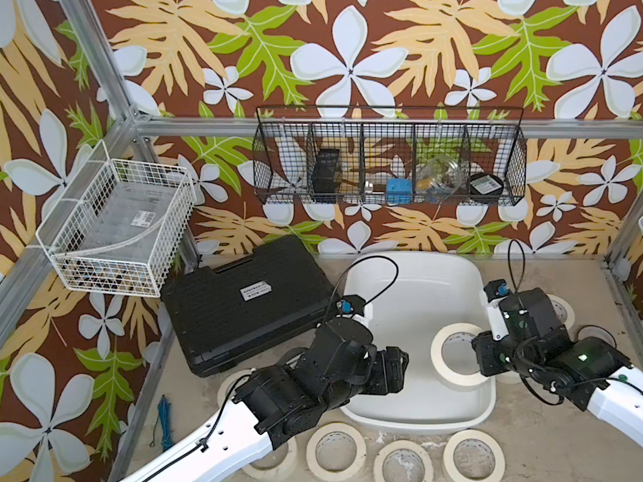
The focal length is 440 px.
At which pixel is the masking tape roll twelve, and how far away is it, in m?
(474, 460), 0.880 m
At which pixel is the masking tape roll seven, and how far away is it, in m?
(351, 471), 0.831 m
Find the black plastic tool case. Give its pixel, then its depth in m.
(238, 309), 1.031 m
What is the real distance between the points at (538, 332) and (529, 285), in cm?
63.4
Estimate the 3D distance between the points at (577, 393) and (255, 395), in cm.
38.4
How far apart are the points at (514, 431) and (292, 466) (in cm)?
45.7
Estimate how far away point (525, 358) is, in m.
0.620
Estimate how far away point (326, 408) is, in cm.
52.2
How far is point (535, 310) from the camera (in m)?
0.575
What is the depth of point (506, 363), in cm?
66.8
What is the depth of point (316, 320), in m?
1.042
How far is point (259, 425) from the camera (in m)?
0.475
